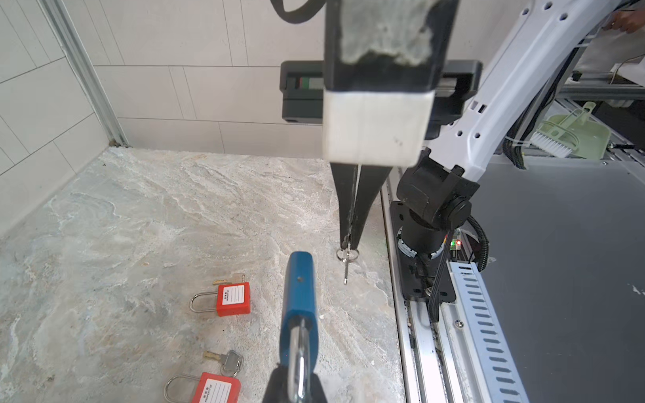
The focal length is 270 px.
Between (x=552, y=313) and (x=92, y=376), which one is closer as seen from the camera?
(x=92, y=376)

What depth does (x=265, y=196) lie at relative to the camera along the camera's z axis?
554 mm

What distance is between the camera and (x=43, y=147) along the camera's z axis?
1.746ft

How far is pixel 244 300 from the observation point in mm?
354

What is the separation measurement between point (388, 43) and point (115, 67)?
81.7cm

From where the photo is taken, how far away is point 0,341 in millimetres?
299

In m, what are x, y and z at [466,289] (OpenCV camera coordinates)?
(0.208, 0.124, 0.412)

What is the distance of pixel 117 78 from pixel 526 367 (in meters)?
0.953

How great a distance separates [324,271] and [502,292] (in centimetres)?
25.8

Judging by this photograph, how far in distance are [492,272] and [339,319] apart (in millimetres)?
252

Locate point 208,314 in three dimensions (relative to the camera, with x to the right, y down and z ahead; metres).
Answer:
(-0.167, 0.153, 0.355)

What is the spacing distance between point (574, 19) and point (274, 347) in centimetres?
43.7

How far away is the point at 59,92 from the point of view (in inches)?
22.46

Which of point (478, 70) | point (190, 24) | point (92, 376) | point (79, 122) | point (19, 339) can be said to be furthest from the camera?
point (79, 122)

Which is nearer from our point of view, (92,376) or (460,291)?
(92,376)

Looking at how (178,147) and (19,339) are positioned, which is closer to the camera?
(19,339)

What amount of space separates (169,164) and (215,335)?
0.455 metres

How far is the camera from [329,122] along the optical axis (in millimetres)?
81

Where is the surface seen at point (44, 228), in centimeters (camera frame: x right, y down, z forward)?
(-54.8, 4.7, 45.4)

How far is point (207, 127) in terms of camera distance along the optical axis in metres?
0.711

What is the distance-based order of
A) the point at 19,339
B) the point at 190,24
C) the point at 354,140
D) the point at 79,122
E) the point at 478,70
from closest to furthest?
the point at 354,140 → the point at 478,70 → the point at 19,339 → the point at 190,24 → the point at 79,122

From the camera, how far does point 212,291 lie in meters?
0.382

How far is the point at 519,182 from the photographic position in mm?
615
